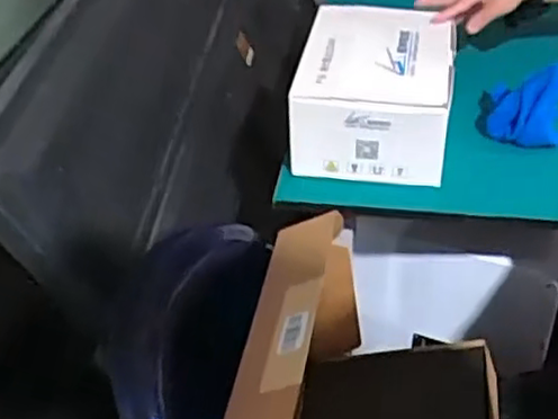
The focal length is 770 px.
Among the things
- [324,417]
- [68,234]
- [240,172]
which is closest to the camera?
[324,417]

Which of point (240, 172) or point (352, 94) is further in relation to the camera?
point (240, 172)

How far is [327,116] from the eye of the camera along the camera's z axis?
951 millimetres

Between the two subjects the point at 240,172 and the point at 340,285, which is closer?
the point at 340,285

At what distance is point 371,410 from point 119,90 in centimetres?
75.0

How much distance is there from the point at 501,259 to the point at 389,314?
0.245 metres

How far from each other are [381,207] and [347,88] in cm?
16.1

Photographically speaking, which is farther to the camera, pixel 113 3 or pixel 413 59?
pixel 113 3

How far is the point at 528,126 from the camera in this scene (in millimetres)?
1024

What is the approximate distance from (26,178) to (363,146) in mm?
416

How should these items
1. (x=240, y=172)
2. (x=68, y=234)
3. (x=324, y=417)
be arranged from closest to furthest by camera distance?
1. (x=324, y=417)
2. (x=68, y=234)
3. (x=240, y=172)

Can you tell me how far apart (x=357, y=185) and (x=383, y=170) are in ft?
0.137

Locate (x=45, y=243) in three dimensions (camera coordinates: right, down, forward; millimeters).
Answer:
(-281, 42, 977)

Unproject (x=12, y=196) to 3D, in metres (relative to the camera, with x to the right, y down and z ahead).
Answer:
(-0.309, -0.015, 0.943)

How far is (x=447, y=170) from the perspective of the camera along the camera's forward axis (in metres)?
0.983

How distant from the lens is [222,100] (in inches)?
55.32

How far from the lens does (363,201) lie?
0.992 metres

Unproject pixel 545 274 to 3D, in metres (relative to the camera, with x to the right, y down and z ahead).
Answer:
(0.404, 0.098, 1.129)

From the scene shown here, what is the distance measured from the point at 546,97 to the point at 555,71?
3.6cm

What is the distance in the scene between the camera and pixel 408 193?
0.991 m

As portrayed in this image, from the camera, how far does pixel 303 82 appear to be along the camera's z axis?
37.12 inches

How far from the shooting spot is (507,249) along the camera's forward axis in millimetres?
1166

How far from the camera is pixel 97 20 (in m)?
1.340
